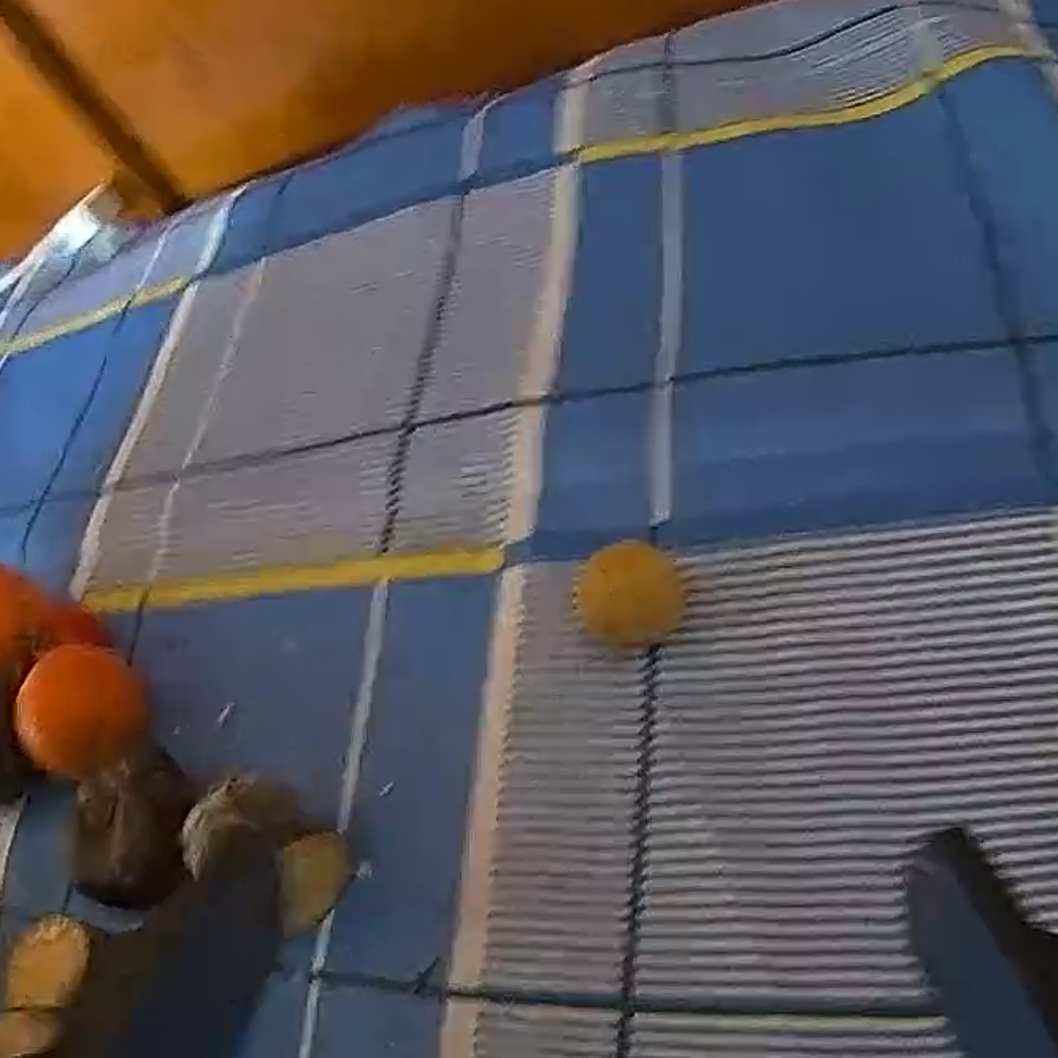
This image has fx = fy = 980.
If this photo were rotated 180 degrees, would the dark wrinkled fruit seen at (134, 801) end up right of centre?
yes

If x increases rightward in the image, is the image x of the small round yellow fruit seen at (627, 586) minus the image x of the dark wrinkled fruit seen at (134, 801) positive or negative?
positive

